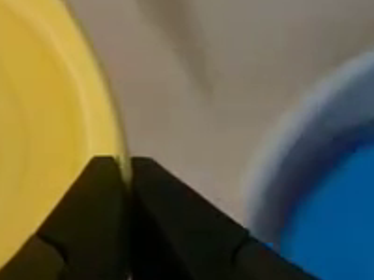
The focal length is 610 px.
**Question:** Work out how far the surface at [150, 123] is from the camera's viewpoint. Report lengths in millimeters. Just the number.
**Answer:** 242

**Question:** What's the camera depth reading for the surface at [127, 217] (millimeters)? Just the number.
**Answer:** 90

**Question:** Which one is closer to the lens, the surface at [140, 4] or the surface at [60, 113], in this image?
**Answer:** surface at [60, 113]

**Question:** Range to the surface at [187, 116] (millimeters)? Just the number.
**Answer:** 243

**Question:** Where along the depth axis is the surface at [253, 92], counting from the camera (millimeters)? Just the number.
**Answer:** 243

